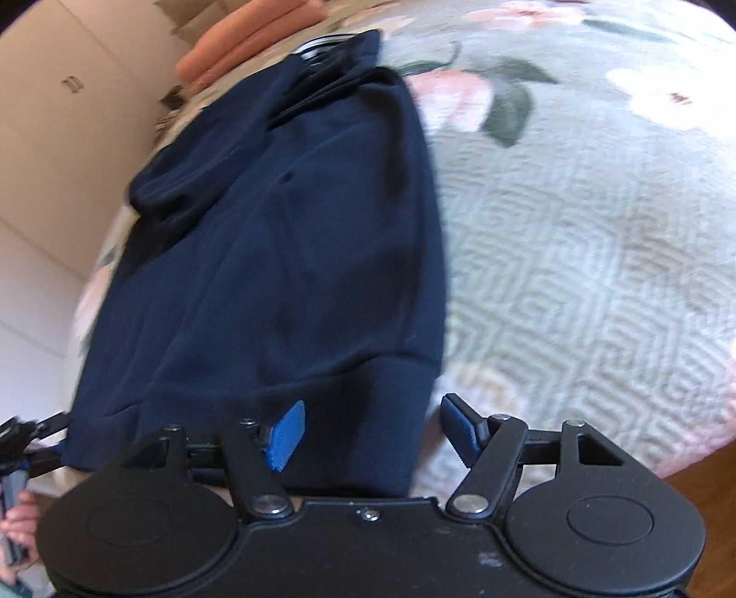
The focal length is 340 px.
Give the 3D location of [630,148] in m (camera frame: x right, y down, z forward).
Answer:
(0.206, -0.138, 0.188)

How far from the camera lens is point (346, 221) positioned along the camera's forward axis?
257mm

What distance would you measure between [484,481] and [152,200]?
0.483m

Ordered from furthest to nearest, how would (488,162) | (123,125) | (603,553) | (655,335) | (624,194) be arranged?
(123,125), (488,162), (624,194), (655,335), (603,553)

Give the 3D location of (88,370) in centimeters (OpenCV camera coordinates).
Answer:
(-40.0, 6.8, 35.9)

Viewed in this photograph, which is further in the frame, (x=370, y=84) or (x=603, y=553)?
(x=370, y=84)

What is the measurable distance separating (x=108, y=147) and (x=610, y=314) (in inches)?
78.80

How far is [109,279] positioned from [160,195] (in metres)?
0.254

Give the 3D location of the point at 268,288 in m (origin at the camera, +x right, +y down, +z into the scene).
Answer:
(-0.077, -0.025, 0.249)

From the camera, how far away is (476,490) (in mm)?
59

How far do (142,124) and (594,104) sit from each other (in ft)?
7.085

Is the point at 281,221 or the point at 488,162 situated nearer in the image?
the point at 488,162

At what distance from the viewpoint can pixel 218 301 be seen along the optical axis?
0.838 feet

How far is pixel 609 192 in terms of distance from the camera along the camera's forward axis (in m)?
0.185

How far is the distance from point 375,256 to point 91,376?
419 millimetres

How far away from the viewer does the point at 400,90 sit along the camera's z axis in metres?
0.309

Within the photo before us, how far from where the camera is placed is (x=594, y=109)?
0.217m

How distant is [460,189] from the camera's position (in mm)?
234

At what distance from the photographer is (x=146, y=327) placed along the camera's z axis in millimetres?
328

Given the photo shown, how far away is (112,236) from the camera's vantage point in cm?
61.2

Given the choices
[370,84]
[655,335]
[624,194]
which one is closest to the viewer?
[655,335]

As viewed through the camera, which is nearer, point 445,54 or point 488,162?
point 488,162

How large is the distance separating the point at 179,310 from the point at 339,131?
0.252m
